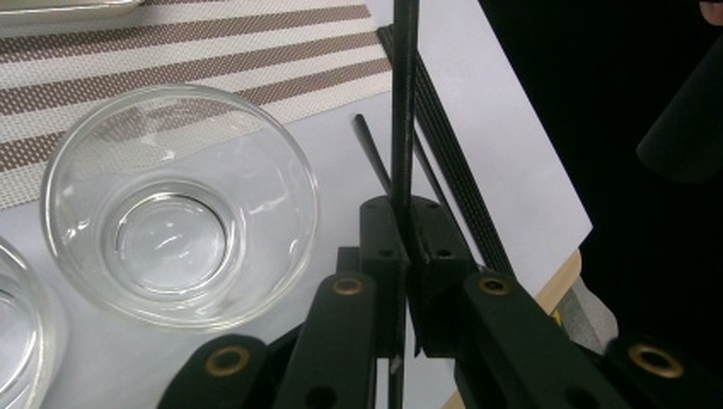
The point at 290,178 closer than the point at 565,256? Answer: Yep
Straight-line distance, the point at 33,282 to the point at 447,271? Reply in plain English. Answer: The 3D distance between the point at 33,282 and the point at 447,271 comes to 16.3 cm.
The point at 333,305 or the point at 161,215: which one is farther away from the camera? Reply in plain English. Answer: Comparing how far the point at 333,305 and the point at 161,215 are from the camera, the farther is the point at 161,215.
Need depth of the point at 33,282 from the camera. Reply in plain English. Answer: The point at 33,282 is at a depth of 14.5 cm.
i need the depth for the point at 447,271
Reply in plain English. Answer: The camera depth at the point at 447,271 is 7.8 cm.
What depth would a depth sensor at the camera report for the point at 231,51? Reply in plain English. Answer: The range from the camera to the point at 231,51 is 21.6 cm.
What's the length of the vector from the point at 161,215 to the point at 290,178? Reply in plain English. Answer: Measured in 3D, the distance from the point at 161,215 to the point at 290,178 is 7.2 cm.
